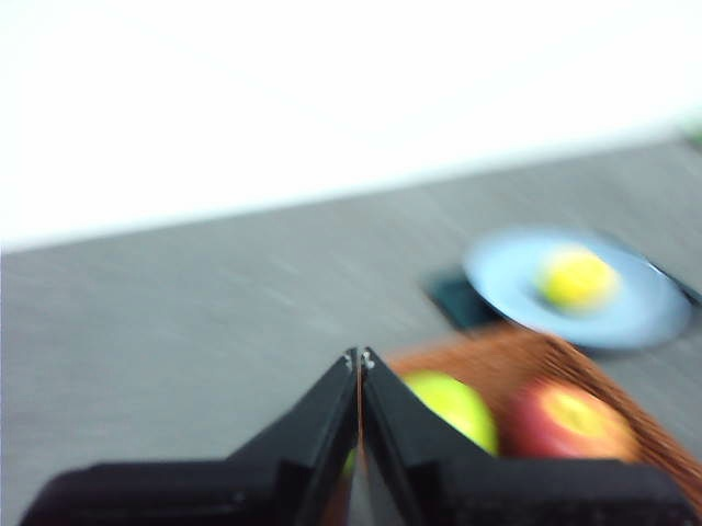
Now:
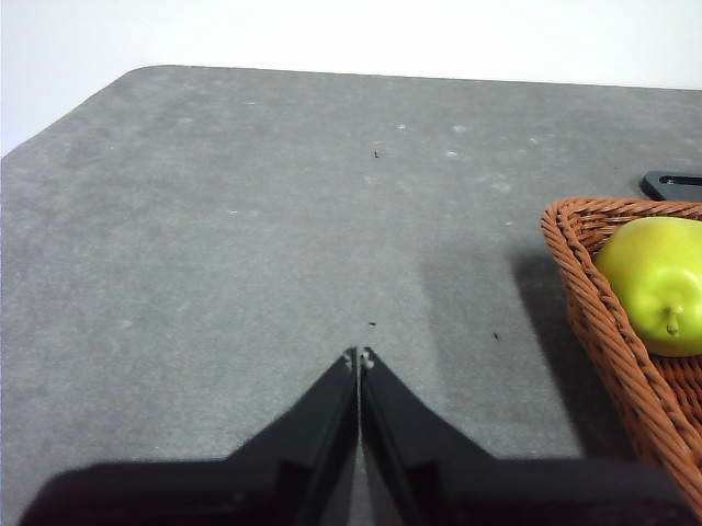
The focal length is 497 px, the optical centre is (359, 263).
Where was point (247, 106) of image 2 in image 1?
[81, 288]
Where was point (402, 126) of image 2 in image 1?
[232, 274]
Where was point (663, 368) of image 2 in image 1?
hidden
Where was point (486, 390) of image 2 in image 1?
out of view
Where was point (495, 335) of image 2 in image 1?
hidden
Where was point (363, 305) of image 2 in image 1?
hidden
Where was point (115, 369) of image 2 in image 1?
out of view
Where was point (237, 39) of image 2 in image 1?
[56, 215]
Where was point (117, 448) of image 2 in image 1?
out of view
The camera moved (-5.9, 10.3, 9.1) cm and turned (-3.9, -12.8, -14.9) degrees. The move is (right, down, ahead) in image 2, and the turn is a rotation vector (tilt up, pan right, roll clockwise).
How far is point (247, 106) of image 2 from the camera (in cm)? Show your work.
Match in image 1: (81, 288)
Lens distortion: small
With the camera's turn undone = (81, 288) rotated by (3.9, 12.8, 14.9) degrees = (218, 201)
Shift in y = 201 - 106 = 95 px
Pixels from centre = 201 - 263 = -62 px
Depth = (focal length * move down - pixels from centre * move ahead) / shift = (497 * 10.3 - (-62) * 9.1) / 95 = (5119.1 - (-564.2)) / 95 = 5683.3 / 95 = 59.8 cm
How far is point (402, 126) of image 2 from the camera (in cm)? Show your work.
Match in image 1: (232, 274)
Lens distortion: small
With the camera's turn undone = (232, 274) rotated by (3.9, 12.8, 14.9) degrees = (350, 223)
Shift in y = 223 - 126 = 97 px
Pixels from centre = 223 - 263 = -40 px
Depth = (focal length * move down - pixels from centre * move ahead) / shift = (497 * 10.3 - (-40) * 9.1) / 97 = (5119.1 - (-364)) / 97 = 5483.1 / 97 = 56.5 cm
